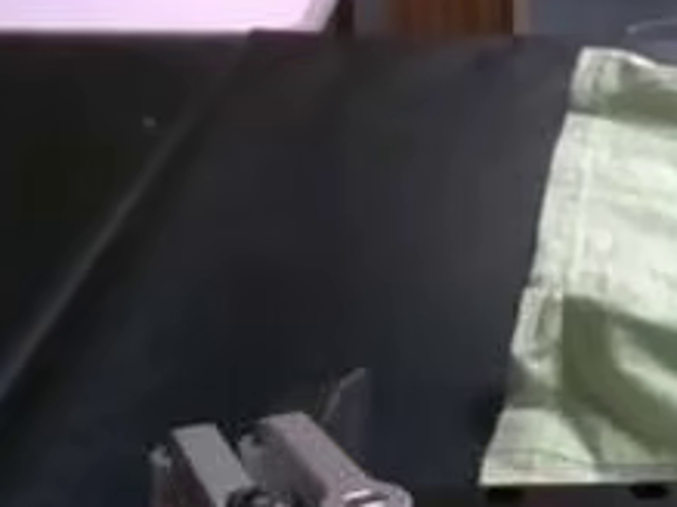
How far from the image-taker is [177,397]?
1.067 ft

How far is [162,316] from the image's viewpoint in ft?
1.185

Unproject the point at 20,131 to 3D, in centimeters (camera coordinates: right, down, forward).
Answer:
(-14.2, -5.7, 49.0)

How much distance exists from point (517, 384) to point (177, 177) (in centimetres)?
19.3

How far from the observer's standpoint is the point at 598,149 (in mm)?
427

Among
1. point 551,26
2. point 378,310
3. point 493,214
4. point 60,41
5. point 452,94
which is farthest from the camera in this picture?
point 551,26

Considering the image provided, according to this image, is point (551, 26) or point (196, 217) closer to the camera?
point (196, 217)

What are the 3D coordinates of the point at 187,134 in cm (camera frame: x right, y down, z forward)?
(-6.6, -5.5, 47.5)

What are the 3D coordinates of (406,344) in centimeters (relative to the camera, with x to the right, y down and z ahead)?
(2.3, 2.9, 33.5)

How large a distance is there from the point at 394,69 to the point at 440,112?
55 millimetres

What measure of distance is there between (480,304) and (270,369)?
0.243 ft

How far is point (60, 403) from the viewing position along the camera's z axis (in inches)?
12.98

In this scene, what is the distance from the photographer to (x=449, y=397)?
1.028 feet

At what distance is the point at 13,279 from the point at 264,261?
0.087 metres

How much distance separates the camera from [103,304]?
1.212ft

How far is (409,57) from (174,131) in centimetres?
12.8

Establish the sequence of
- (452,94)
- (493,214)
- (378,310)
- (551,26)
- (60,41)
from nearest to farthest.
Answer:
(378,310) < (493,214) < (452,94) < (60,41) < (551,26)

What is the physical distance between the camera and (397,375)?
0.324m

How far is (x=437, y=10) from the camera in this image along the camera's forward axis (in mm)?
1088

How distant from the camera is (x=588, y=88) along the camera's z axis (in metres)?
0.461

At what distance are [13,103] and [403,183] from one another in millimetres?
209

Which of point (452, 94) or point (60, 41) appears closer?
point (452, 94)

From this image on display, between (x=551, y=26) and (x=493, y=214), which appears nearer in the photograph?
(x=493, y=214)
